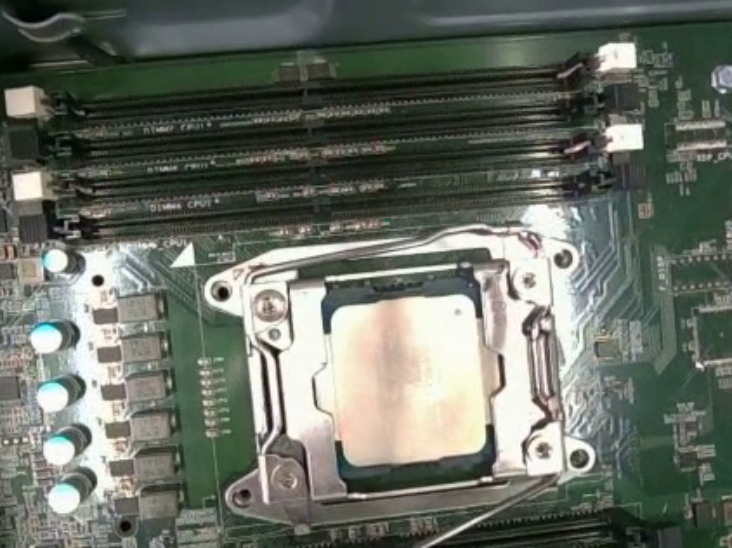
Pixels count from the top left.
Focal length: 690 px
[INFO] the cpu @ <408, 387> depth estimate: 18.2 centimeters
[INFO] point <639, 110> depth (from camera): 20.1 centimeters
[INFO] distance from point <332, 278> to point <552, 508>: 9.1 centimeters
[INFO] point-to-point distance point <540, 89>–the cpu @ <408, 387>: 9.0 centimeters
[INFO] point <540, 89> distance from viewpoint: 19.4 centimeters
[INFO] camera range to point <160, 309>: 18.2 centimeters
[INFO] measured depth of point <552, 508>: 19.5 centimeters
